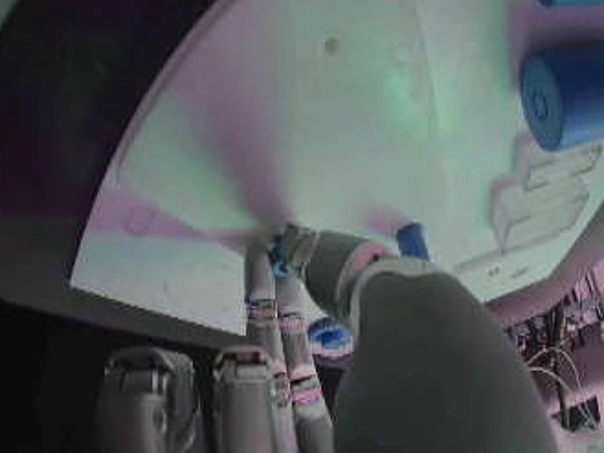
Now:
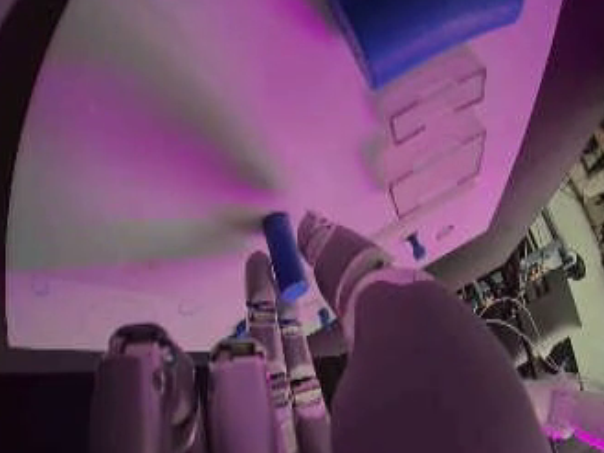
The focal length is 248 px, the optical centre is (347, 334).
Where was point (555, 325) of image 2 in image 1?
[588, 380]
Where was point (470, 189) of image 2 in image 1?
[552, 239]
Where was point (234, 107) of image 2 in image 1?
[424, 114]
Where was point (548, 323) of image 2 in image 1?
[579, 377]
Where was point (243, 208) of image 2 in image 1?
[385, 209]
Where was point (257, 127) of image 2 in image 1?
[433, 141]
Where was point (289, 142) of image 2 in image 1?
[448, 163]
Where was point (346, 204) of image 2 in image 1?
[461, 231]
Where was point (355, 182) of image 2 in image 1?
[476, 213]
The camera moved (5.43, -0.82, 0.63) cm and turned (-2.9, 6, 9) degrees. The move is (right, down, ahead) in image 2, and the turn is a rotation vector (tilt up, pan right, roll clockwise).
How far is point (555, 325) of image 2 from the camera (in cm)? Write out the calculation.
Match in image 1: (588, 380)
Lens distortion: too large to triangulate
Depth by eye ≈ 133.8 cm
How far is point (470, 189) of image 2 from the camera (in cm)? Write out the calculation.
Match in image 1: (552, 239)
Lens distortion: too large to triangulate
Depth by eye ≈ 19.7 cm
